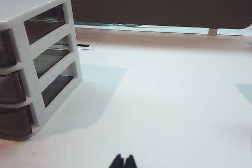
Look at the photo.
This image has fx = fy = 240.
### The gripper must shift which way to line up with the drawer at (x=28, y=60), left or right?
That's left.

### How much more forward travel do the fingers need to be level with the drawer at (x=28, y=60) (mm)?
Roughly 187 mm.

